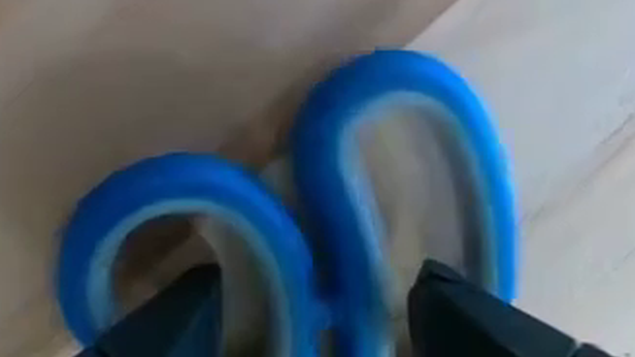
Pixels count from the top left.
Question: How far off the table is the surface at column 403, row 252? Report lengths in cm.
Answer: approx. 0.0 cm

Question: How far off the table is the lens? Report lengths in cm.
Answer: approx. 9.7 cm

